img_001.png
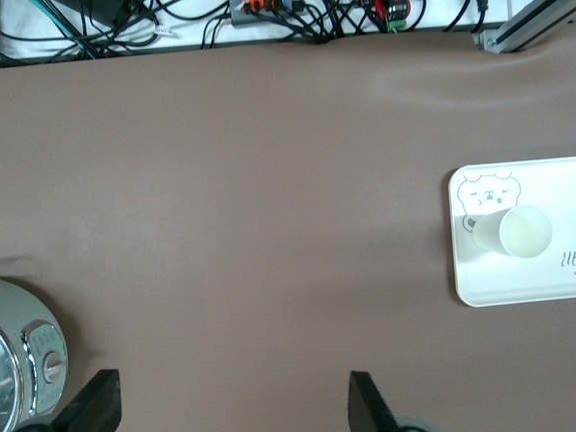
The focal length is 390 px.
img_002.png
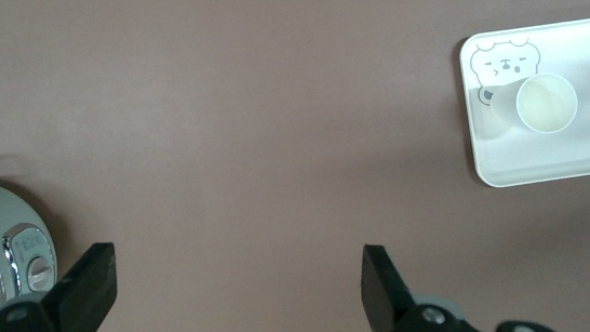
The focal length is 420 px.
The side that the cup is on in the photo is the right.
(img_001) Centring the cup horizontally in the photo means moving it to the left.
